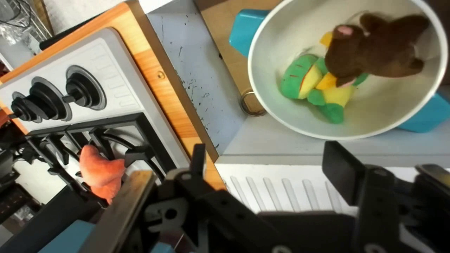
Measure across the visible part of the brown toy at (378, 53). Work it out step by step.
Actual span ≈ 4.5 cm
Endpoints: (373, 14), (382, 76)
Span in the image = √((382 - 373)² + (76 - 14)²) = 63 px
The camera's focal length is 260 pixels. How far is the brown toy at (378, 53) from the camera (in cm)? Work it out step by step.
Depth = focal length × actual span / span in the image = 260 × 4.5 / 63 = 18.6 cm
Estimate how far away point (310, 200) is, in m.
0.229
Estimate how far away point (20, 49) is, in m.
1.074
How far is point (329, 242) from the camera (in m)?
0.079
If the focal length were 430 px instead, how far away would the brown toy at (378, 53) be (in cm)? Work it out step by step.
Depth = focal length × actual span / span in the image = 430 × 4.5 / 63 = 30.7 cm
